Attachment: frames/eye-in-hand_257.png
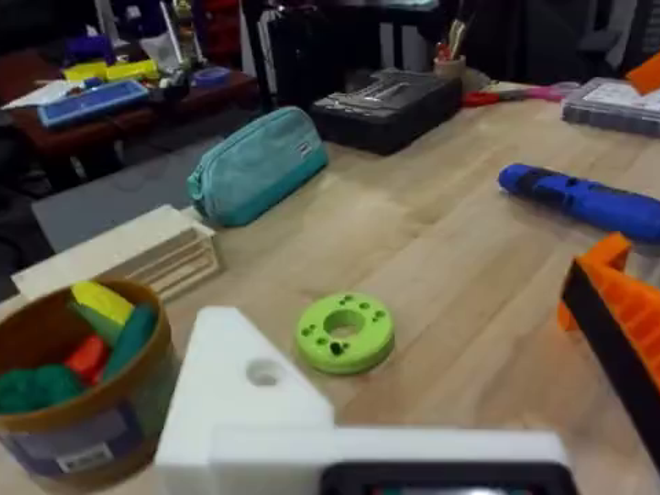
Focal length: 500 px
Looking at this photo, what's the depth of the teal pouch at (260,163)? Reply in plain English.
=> Depth: 66.8 centimetres.
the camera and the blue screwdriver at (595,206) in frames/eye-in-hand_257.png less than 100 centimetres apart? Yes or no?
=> Yes
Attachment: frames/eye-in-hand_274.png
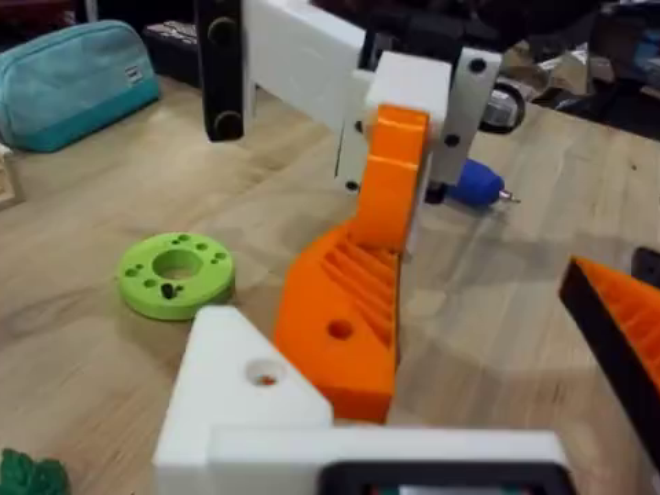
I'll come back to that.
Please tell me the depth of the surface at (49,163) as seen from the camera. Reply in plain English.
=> Estimated at 51.8 centimetres.
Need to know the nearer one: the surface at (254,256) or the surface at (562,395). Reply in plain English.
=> The surface at (562,395) sits closer.
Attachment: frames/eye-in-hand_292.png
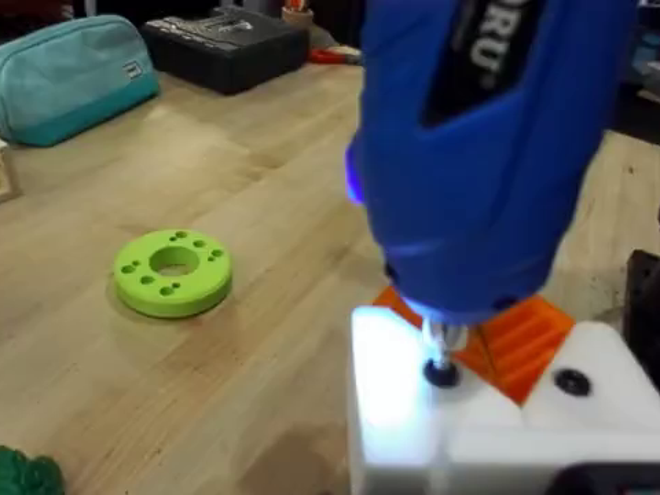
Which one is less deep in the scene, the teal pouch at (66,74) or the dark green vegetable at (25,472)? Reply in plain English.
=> The dark green vegetable sits closer.
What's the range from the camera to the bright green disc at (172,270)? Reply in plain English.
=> Its depth is about 40.5 centimetres.
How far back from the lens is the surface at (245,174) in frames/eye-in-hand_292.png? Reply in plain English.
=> 55.0 centimetres.
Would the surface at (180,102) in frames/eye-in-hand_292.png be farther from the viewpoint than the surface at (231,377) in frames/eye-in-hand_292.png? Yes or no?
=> Yes
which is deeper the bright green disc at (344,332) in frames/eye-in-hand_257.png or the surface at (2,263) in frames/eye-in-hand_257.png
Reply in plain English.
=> The surface at (2,263) in frames/eye-in-hand_257.png is deeper.
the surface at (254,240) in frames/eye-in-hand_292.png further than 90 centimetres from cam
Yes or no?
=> No
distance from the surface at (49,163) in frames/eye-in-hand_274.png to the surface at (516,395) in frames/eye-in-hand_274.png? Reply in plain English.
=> About 49.1 centimetres apart.
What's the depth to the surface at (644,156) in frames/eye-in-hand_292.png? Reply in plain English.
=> The camera is 77.3 centimetres from the surface at (644,156) in frames/eye-in-hand_292.png.
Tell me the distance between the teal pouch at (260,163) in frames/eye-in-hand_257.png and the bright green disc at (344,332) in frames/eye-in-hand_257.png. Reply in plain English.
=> About 29.9 centimetres, straight-line.
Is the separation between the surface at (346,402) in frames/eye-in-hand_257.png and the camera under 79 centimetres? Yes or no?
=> Yes
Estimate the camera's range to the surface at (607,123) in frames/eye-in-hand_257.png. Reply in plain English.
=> About 76.2 centimetres.
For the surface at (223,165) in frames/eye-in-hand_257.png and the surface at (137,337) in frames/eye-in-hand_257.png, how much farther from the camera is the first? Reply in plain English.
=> Estimated 28.0 centimetres.
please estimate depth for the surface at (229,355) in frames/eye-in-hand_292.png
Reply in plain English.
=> 35.1 centimetres or so.
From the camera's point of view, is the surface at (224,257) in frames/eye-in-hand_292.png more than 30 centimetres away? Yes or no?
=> Yes
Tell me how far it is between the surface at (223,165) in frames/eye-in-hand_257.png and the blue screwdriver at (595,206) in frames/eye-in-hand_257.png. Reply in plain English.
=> Roughly 43.4 centimetres in a straight line.
